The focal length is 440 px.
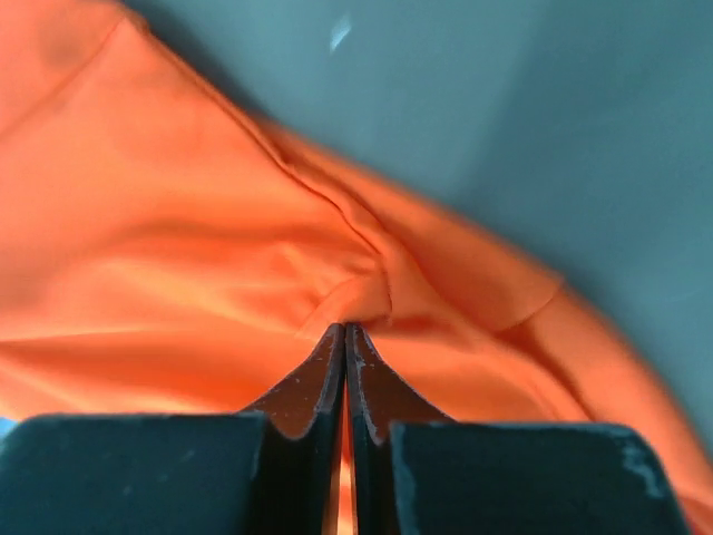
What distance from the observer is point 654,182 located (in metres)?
0.108

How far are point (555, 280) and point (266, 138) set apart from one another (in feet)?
0.342

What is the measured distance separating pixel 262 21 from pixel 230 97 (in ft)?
0.100

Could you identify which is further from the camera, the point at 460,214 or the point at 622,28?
the point at 460,214

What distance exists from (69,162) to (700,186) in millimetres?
204

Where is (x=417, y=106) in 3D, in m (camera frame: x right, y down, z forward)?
(0.018, -0.048, 0.126)

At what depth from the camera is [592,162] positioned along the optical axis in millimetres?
113

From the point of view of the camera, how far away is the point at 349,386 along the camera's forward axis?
9.7 cm

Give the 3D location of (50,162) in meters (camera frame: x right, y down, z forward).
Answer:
(-0.119, -0.042, 0.168)

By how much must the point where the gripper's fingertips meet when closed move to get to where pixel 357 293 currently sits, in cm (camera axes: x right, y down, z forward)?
(0.4, -1.3, -0.3)

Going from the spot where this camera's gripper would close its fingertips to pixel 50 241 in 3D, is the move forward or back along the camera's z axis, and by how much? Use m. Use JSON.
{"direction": "forward", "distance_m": 0.029}

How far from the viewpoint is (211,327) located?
171mm

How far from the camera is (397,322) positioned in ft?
0.479

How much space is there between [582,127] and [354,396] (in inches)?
3.44

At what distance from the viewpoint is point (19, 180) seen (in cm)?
17.3

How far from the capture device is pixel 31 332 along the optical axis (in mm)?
192

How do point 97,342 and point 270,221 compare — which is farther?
point 97,342

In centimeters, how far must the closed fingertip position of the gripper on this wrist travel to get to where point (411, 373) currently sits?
2.8

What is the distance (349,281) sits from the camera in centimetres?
14.8

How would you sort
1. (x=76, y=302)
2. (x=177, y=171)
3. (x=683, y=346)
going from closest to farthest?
(x=683, y=346) < (x=177, y=171) < (x=76, y=302)

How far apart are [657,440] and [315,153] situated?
144mm

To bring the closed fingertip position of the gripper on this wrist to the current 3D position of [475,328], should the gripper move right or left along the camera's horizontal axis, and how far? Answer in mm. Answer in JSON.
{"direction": "right", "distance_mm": 42}

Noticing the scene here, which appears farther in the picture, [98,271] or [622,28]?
[98,271]

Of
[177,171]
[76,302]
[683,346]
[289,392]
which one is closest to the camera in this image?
[289,392]

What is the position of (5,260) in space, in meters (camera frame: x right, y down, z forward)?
(-0.150, -0.005, 0.184)

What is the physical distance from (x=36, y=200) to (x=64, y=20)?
0.069 m

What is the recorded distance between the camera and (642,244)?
118 millimetres
